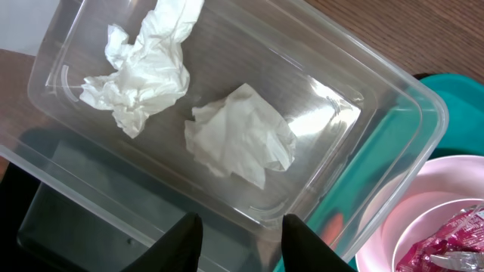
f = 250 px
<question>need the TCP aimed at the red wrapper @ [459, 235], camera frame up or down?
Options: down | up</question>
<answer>down</answer>
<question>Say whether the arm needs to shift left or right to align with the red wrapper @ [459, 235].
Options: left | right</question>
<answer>right</answer>
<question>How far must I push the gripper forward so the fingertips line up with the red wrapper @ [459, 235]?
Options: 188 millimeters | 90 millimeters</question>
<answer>90 millimeters</answer>
